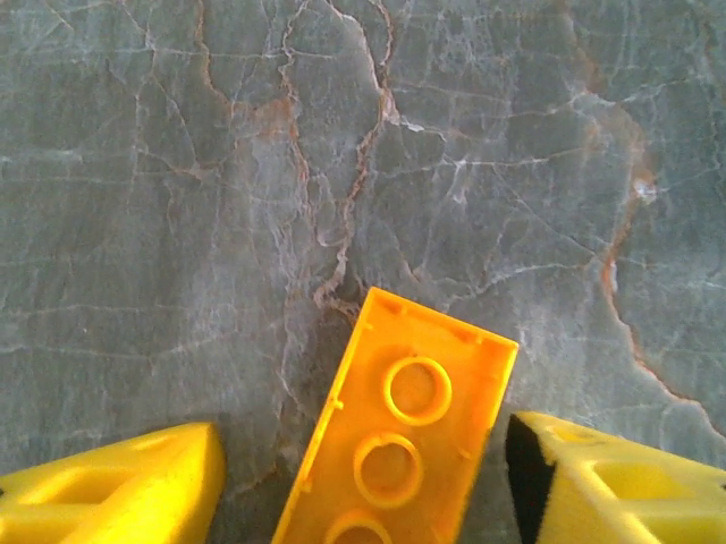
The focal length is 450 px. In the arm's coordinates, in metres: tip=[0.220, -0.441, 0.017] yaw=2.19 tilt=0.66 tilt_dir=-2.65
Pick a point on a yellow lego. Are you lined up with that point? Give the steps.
Yellow lego: pixel (389, 469)
Where the gripper would land, going straight down: (363, 438)
Error right in the picture: about 0.005 m
Error up in the picture: about -0.006 m
Picture right, in the arm's axes = (cos(yaw), sin(yaw)) = (cos(2.19), sin(2.19)) = (-0.580, 0.814)
Picture up, in the arm's axes = (-sin(yaw), cos(yaw)) = (-0.814, -0.580)
Move = error right * picture right + error up * picture up = 0.005 * (-0.580, 0.814) + (-0.006) * (-0.814, -0.580) = (0.002, 0.008) m
Goal = tip + move = (0.220, -0.441) + (0.002, 0.008) = (0.222, -0.433) m
Length of the move = sqrt(0.002^2 + 0.008^2) = 0.008 m
Lined up (within 0.02 m)? 0.008 < 0.02, so yes
